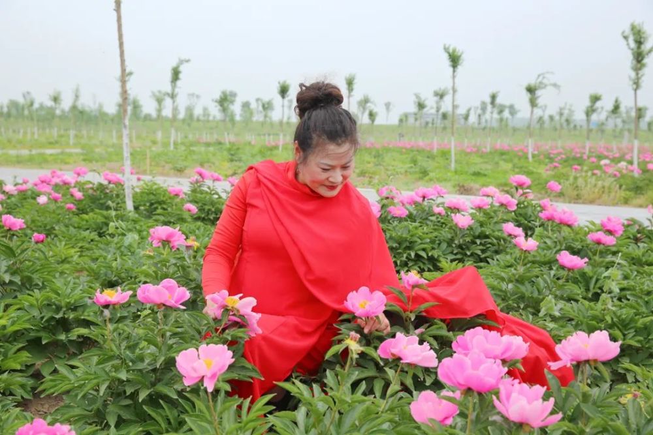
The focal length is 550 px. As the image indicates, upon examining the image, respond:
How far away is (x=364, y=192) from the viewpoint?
36.3 ft

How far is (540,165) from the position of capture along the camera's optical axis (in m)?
17.0

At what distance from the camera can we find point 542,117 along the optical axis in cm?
3378

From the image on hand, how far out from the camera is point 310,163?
6.66 feet

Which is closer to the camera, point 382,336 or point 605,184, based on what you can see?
point 382,336

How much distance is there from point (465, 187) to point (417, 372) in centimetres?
1020

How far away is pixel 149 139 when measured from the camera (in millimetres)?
32656

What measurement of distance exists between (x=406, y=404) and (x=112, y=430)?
0.78 metres

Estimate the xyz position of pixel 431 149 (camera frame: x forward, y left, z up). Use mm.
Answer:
(21781, -4148, 2671)

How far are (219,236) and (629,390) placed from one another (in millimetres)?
1479

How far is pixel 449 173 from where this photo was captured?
1388cm

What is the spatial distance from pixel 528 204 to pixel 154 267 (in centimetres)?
329

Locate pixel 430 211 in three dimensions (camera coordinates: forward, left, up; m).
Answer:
(4.77, -0.90, 0.05)

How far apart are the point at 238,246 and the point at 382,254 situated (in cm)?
58

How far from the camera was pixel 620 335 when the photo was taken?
242 centimetres

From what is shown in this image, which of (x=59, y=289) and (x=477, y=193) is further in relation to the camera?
(x=477, y=193)

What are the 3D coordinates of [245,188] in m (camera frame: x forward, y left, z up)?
(2.22, 0.32, 0.12)

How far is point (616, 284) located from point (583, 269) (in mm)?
304

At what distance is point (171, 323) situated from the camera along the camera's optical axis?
5.36 ft

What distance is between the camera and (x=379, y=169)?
576 inches

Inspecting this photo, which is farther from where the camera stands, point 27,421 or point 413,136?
point 413,136

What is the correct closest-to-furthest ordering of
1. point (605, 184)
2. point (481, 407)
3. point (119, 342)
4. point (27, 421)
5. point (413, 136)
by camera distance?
point (481, 407), point (27, 421), point (119, 342), point (605, 184), point (413, 136)

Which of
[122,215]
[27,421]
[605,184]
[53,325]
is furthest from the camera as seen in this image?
[605,184]
